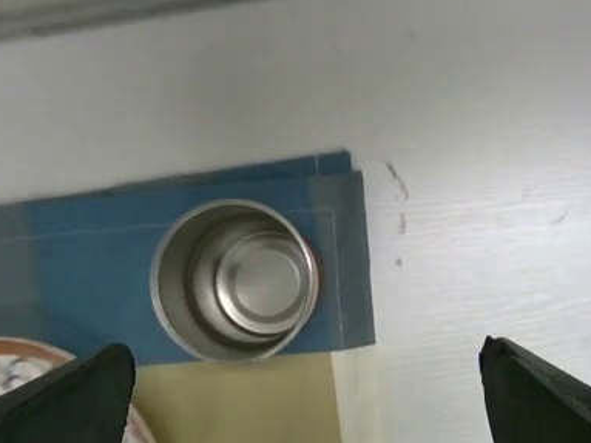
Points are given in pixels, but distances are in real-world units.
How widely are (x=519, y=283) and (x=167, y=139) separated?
22.8cm

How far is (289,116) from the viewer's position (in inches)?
14.76

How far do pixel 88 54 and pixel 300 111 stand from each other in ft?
0.461

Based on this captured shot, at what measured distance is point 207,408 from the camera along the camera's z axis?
36.0 centimetres

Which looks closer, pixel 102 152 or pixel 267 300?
pixel 267 300

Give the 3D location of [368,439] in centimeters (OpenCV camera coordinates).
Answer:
(4.2, 12.7, 34.5)

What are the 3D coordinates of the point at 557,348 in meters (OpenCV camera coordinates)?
(0.151, 0.072, 0.337)

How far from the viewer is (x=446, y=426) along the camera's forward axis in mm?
341

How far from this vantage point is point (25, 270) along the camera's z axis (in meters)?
0.387

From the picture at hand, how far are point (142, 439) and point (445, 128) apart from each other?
0.250m

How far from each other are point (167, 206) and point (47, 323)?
105mm

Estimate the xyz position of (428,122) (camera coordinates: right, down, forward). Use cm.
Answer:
(7.9, -5.8, 36.3)

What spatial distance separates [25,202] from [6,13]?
0.129 m

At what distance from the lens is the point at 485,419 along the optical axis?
0.338 m

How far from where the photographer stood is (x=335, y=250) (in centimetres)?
36.0

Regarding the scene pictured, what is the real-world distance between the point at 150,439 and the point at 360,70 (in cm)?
24.6

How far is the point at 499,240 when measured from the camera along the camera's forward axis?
0.348 metres

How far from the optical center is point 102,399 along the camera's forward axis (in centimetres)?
12.9

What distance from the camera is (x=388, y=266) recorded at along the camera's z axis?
1.168ft

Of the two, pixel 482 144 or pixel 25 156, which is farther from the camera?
pixel 25 156

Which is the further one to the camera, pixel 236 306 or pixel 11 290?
pixel 11 290
